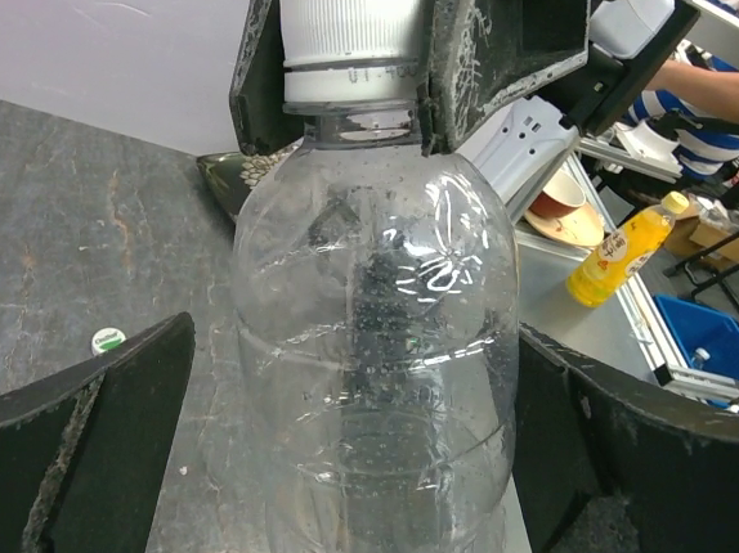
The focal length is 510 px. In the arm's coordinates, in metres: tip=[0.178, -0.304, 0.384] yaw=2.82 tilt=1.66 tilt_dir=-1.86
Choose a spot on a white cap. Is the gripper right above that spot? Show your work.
White cap: at (349, 17)
Spot straight below the gripper: (338, 320)
Gap right in the image ≈ -0.023 m (measured parallel to the ground, though from here the point appears right of the landing spot)
Gap up in the image ≈ -0.004 m
Image right, in the arm's axes = (cos(yaw), sin(yaw)) = (cos(2.82), sin(2.82)) = (-0.949, 0.316)
Image up, in the arm's axes = (-sin(yaw), cos(yaw)) = (-0.316, -0.949)
Move = gap right × image right + gap up × image up = -0.023 × (-0.949, 0.316) + (-0.004) × (-0.316, -0.949) = (0.023, -0.003) m
New position = tip + move = (0.178, -0.304) + (0.023, -0.003) = (0.201, -0.307) m
Length of the move = √(0.023² + (-0.003)²) = 0.023 m
Lined up (within 0.02 m)? 0.023 ≥ 0.02, so no
